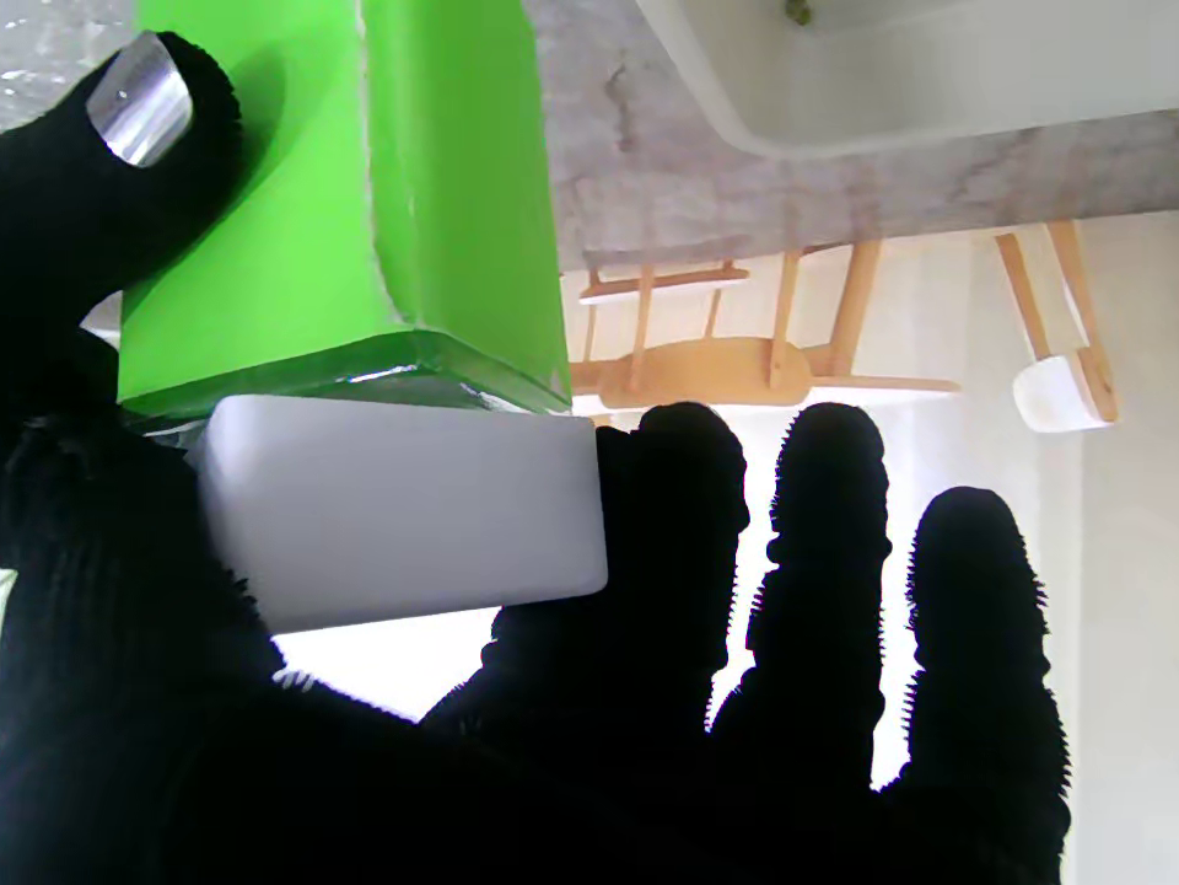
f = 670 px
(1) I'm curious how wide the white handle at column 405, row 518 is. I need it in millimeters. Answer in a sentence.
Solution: In reality, the white handle at column 405, row 518 is 26 millimeters wide.
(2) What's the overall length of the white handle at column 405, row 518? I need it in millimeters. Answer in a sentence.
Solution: Taking its longest dimension, the white handle at column 405, row 518 measures about 49 millimeters.
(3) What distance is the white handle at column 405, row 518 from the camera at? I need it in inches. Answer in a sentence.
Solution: From the lens, the white handle at column 405, row 518 is about 3.2 inches away.
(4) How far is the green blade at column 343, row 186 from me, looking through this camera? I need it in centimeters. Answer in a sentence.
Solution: Seen from the camera, the green blade at column 343, row 186 lies at a depth of 9.6 centimeters.
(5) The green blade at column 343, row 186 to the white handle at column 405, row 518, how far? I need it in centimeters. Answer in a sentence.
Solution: A string stretched from the green blade at column 343, row 186 to the white handle at column 405, row 518 would measure 5.0 centimeters.
